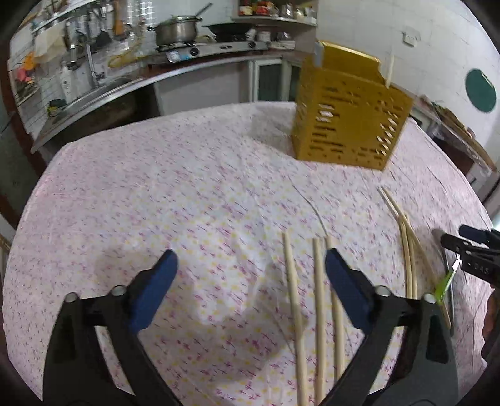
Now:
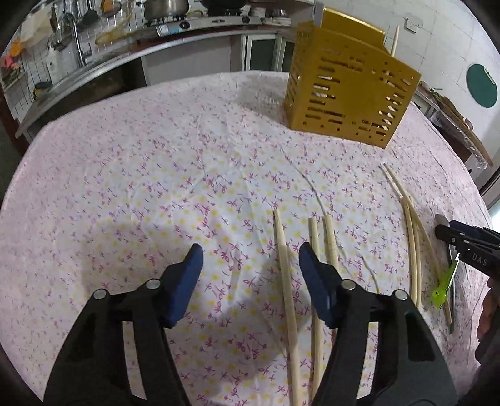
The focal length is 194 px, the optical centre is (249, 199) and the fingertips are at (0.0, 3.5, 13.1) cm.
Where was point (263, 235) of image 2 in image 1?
[274, 253]
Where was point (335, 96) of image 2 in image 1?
[335, 128]
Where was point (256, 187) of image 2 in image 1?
[268, 213]
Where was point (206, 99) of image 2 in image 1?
[221, 132]
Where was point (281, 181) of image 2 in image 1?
[289, 207]
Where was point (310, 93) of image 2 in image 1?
[313, 127]
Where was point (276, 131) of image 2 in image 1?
[284, 162]
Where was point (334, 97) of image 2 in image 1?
[334, 129]
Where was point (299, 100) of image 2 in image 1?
[304, 133]
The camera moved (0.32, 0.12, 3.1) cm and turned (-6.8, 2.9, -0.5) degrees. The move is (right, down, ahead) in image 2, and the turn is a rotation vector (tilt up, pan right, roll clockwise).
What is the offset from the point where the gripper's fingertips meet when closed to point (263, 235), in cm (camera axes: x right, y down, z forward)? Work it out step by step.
In image 1: (274, 253)
Lens distortion: small
Without the rotation = (274, 253) rotated by (6.8, -2.9, 0.5) degrees = (263, 229)
Shift in y = 229 − 235 = -6 px, too small to triangulate
Estimated depth ≈ 14.2 cm
Right of the camera = (x − centre x) × depth / focal length = (263 − 249) × 14.2 / 194 = 1.0 cm
Down from the camera = (y − centre y) × depth / focal length = (235 − 199) × 14.2 / 194 = 2.6 cm
Offset = (right, down, depth) − fingertips = (1.0, 2.6, 14.2) − (0.0, 3.5, 13.1) = (1.0, -0.9, 1.1) cm
Between the fingers? maybe
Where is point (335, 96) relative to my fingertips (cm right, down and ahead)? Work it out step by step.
In image 1: (335, 128)
Lens distortion: too large to triangulate
Estimated depth ≈ 17.7 cm
Right of the camera ≈ 9.5 cm
Down from the camera ≈ -11.4 cm
Offset = (right, down, depth) − fingertips = (9.5, -11.4, 17.7) − (0.0, 3.5, 13.1) = (9.5, -14.9, 4.6) cm
Between the fingers? no
